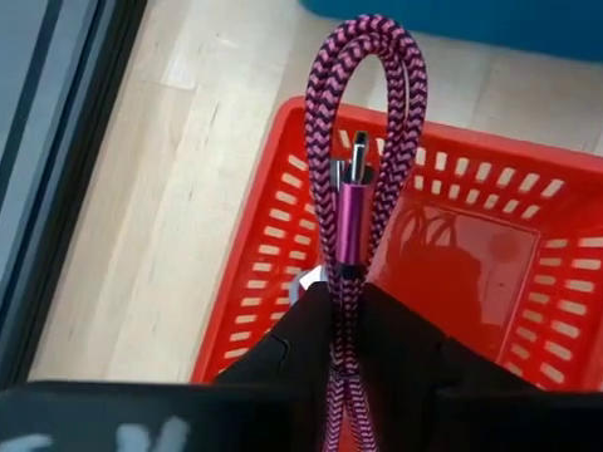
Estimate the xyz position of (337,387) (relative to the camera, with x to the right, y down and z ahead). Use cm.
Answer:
(0.8, 3.7, 9.2)

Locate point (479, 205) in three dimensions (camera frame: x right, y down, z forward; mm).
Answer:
(70, -8, 163)

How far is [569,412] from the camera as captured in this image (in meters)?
0.034

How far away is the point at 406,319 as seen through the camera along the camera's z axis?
0.080 metres

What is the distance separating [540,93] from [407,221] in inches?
2.98

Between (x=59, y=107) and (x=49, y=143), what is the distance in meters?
0.021

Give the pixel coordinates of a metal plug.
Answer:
(354, 158)

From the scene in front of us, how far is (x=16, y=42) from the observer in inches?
55.60

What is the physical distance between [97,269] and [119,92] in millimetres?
104

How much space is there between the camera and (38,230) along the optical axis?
0.221 meters

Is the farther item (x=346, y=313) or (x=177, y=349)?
(x=177, y=349)

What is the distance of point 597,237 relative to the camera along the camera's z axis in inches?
4.88

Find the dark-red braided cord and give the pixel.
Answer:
(395,167)

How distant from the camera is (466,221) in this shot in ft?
0.562

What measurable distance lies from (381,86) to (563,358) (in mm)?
133

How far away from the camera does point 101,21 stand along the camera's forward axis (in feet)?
0.741

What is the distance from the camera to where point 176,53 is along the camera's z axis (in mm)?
226

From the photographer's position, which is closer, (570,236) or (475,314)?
(570,236)

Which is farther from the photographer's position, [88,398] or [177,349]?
[177,349]
